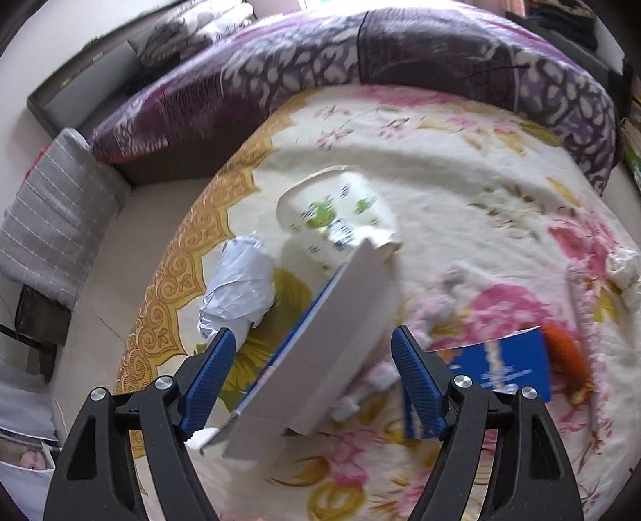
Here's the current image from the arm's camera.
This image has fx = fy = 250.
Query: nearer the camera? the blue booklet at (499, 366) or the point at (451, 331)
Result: blue booklet at (499, 366)
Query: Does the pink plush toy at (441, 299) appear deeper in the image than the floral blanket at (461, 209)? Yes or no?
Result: No.
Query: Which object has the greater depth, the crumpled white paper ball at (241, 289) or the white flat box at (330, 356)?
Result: crumpled white paper ball
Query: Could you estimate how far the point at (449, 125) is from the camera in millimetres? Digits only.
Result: 237
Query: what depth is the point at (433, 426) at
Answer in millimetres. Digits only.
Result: 61
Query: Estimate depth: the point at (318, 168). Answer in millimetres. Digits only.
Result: 253
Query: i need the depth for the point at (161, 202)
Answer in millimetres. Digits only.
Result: 801
